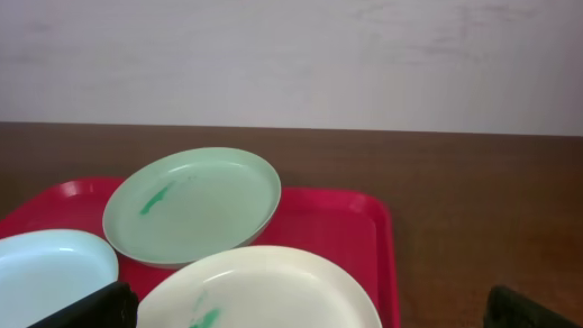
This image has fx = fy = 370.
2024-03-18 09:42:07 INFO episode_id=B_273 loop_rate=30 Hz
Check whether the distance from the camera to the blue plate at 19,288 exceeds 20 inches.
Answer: No.
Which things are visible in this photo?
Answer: Three plates, a red tray, a brown tabletop, a pale wall and dark gripper fingers
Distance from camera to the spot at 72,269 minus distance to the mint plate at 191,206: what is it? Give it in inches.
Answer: -2.7 inches.
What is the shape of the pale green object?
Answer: Round and shallow
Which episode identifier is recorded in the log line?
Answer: The recorded episode identifier is B_273.
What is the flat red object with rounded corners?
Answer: It is a tray.
